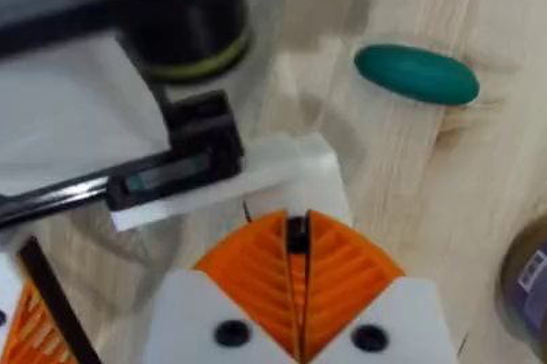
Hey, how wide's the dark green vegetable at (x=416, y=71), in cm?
3.4 cm.
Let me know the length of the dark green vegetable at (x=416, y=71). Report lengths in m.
0.092 m.
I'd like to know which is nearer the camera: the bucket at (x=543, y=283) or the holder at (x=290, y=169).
The holder.
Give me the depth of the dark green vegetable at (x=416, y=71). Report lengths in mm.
334 mm.
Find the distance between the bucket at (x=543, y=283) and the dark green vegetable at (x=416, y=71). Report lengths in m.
0.185 m.
